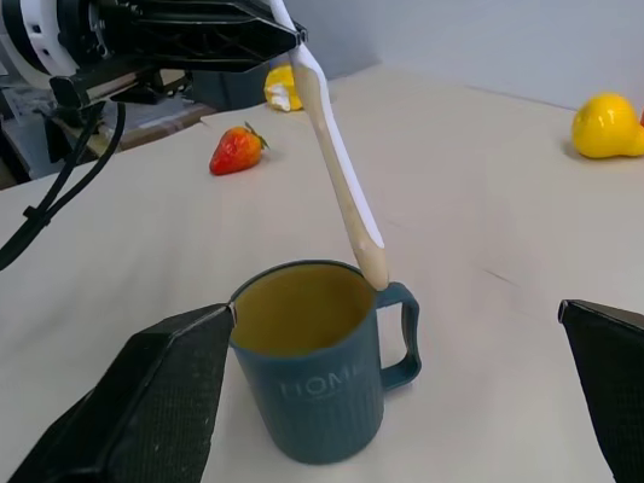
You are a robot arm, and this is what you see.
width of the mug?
about 9.8 centimetres

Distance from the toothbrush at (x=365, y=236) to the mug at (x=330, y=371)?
about 6.3 centimetres

